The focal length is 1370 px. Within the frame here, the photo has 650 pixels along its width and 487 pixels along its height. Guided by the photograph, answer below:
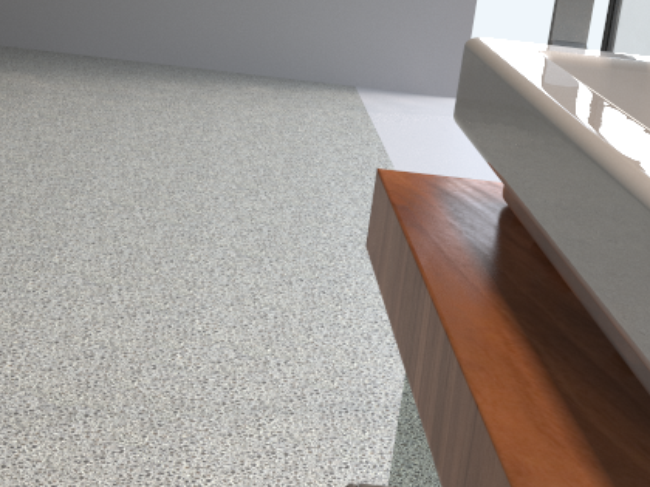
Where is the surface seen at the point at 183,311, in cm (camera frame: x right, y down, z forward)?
(-31, 15, 302)

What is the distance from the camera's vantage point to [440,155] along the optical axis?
502 cm

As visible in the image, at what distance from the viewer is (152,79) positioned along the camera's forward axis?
577 centimetres

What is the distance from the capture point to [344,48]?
6.22m

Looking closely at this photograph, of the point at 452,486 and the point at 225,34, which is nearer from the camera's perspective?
the point at 452,486

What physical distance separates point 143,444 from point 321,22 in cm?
408

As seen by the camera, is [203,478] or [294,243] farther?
[294,243]

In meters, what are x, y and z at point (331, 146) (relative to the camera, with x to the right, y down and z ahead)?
(0.02, -0.35, 4.93)

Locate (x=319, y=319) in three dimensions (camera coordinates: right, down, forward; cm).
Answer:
(-1, 17, 310)

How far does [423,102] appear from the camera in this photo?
6.08 meters

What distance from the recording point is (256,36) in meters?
6.18

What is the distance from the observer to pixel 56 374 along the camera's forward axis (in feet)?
8.46

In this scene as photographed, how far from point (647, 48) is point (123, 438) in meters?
2.55

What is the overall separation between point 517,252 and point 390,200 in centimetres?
16

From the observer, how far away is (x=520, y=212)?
4.02 feet

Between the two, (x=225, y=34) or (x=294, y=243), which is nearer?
(x=294, y=243)

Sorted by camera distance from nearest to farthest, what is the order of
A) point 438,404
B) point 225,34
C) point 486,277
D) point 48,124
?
1. point 438,404
2. point 486,277
3. point 48,124
4. point 225,34

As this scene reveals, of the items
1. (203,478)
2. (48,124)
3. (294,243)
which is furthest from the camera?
(48,124)

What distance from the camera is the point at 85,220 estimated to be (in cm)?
360

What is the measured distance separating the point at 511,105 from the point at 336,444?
1.46 m

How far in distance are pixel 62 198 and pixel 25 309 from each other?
3.04 ft

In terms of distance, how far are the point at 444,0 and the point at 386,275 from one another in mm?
5097

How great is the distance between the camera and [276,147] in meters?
4.78
